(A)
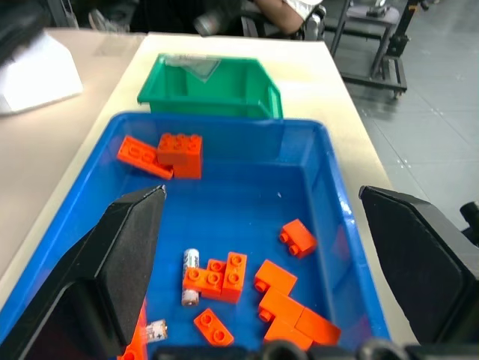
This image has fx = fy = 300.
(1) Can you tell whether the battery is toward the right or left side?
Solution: Left.
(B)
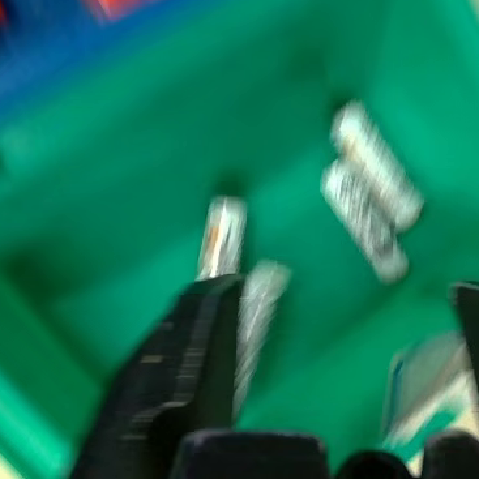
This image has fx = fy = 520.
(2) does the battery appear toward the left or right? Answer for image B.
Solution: Right.
